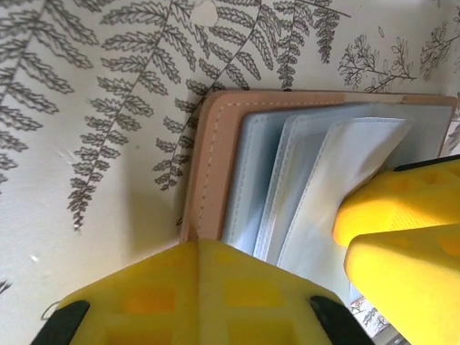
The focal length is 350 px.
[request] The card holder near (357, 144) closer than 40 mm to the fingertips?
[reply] no
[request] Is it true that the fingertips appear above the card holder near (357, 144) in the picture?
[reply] no
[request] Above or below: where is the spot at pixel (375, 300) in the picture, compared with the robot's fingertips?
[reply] below
